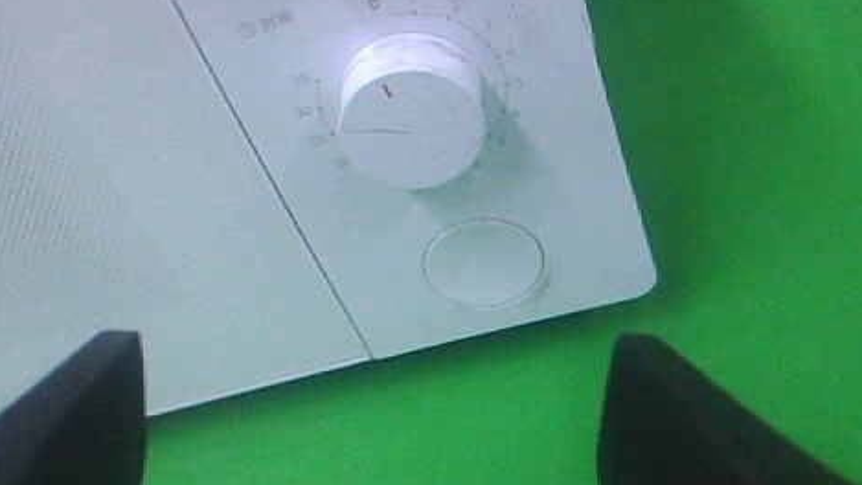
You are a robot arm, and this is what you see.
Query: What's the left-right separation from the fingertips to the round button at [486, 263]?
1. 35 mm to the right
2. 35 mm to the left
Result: 1
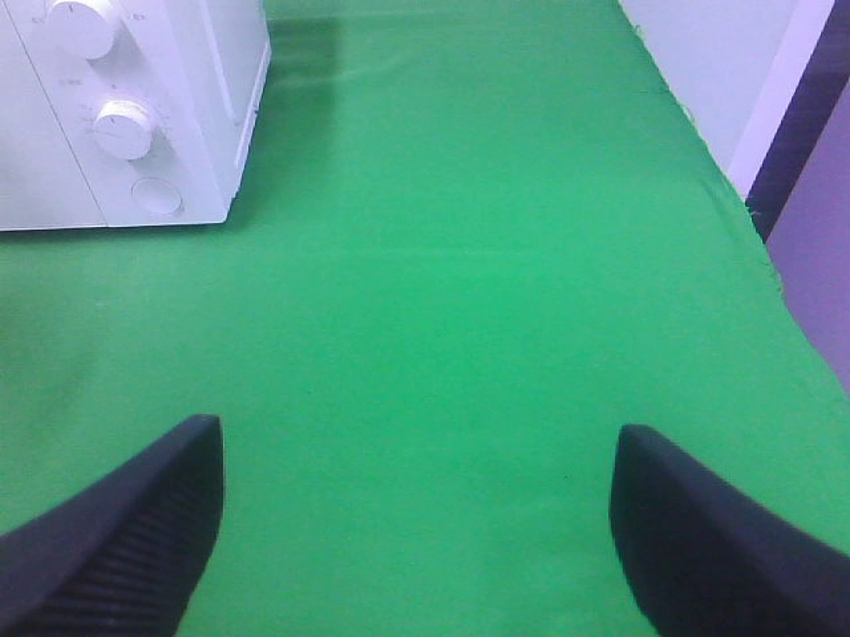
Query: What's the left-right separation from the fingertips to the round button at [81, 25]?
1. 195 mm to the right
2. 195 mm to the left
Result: 2
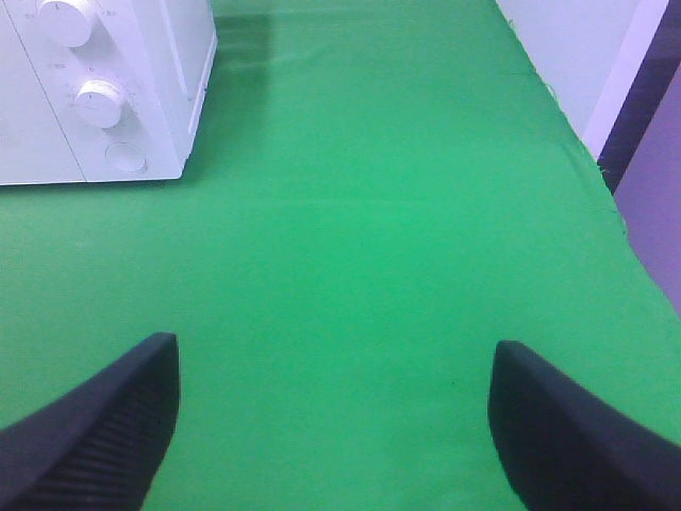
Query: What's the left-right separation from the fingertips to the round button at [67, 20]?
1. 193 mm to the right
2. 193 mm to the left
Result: 2
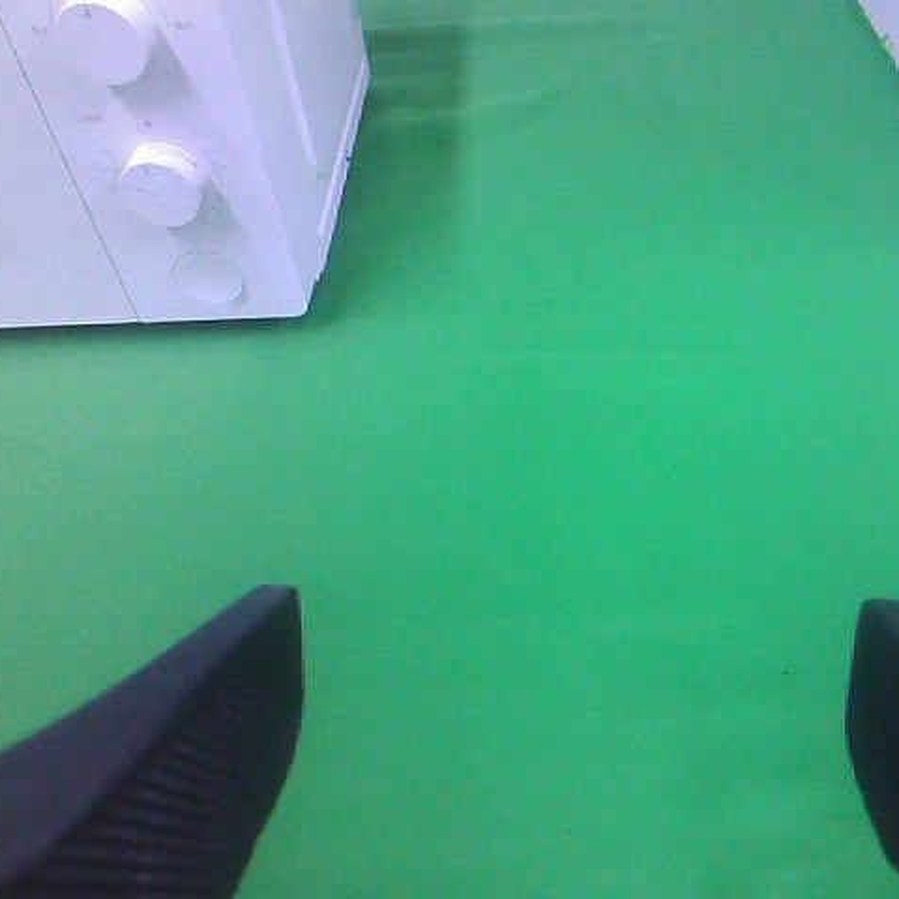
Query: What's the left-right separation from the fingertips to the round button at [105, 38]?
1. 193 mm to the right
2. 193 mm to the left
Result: 2
